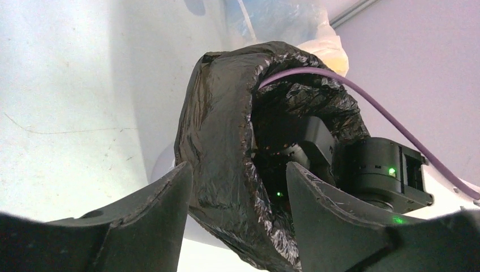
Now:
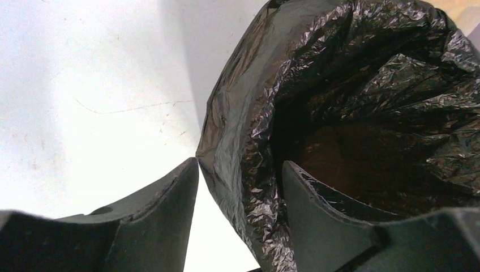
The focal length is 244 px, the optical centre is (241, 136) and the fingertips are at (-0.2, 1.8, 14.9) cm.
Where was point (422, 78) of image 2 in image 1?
[312, 97]
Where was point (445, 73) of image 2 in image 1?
[324, 92]
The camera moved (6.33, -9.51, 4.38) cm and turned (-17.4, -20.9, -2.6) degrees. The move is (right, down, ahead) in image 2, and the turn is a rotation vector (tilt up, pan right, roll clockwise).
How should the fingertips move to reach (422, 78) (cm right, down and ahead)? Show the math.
Same point in image 1: (312, 97)
Lens distortion: small
Corrected for the turn = (312, 97) rotated by (17.4, 20.9, 2.6) degrees = (448, 2)
Parallax in y = 2 - 78 = -76 px
Pixels from centre = 2 - 136 = -134 px
Depth = (focal length * move down - pixels from centre * move ahead) / parallax = (244 * (-9.51) - (-134) * 4.38) / (-76) = (-2320.44 - (-586.92)) / (-76) = -1733.52 / (-76) = 22.8 cm
Right of the camera ≈ 17.2 cm
Down from the camera ≈ -5.5 cm
From the fingertips = (right, down, depth) - fingertips = (17.2, -5.5, 22.8) - (-0.2, 1.8, 14.9) = (17.4, -7.3, 7.9) cm
Between the fingers? no
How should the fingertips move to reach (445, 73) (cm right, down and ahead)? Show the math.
Same point in image 1: (324, 92)
Lens distortion: small
Corrected for the turn = (324, 92) rotated by (17.4, 20.9, 2.6) degrees = (470, -8)
Parallax in y = -8 - 73 = -81 px
Pixels from centre = -8 - 136 = -144 px
Depth = (focal length * move down - pixels from centre * move ahead) / parallax = (244 * (-9.51) - (-144) * 4.38) / (-81) = (-2320.44 - (-630.72)) / (-81) = -1689.72 / (-81) = 20.9 cm
Right of the camera ≈ 17.8 cm
Down from the camera ≈ -5.5 cm
From the fingertips = (right, down, depth) - fingertips = (17.8, -5.5, 20.9) - (-0.2, 1.8, 14.9) = (18.0, -7.3, 6.0) cm
Between the fingers? no
